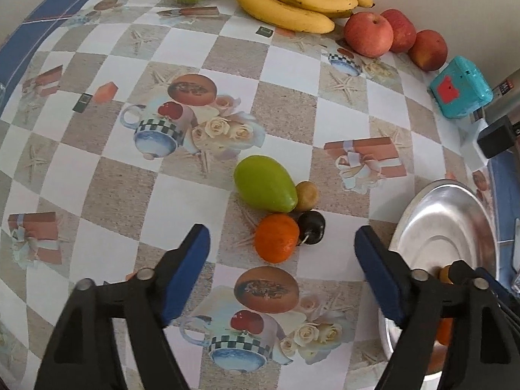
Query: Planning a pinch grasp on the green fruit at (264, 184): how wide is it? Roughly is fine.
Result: 0.04 m.
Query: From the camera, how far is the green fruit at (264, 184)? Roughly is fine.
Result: 0.17 m.
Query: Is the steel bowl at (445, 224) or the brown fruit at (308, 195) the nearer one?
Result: The brown fruit.
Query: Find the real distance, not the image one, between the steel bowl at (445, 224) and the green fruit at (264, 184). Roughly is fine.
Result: 0.23 m.
